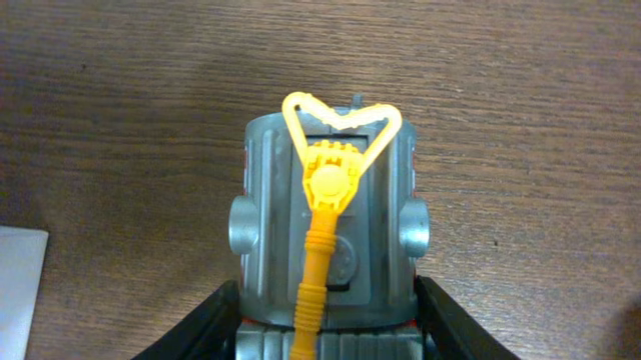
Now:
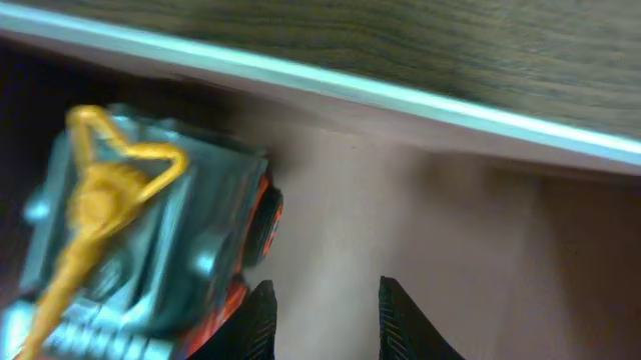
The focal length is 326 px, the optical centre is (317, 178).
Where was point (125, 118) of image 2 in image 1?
moved
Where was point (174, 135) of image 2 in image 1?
moved
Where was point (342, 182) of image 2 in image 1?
out of view
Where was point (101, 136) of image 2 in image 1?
moved
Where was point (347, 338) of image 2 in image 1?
out of view
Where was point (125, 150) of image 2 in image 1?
moved
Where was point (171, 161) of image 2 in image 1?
moved
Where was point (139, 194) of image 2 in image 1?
moved
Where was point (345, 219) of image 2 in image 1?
out of view
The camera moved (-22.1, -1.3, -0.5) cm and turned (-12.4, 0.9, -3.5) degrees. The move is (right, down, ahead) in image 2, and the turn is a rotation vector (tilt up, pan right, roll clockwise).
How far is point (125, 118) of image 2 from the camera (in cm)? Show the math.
Same point in image 1: it moved, so can't triangulate
Estimated depth ≈ 7.8 cm
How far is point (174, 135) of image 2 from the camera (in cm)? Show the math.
Same point in image 1: it moved, so can't triangulate
Estimated depth ≈ 7.9 cm
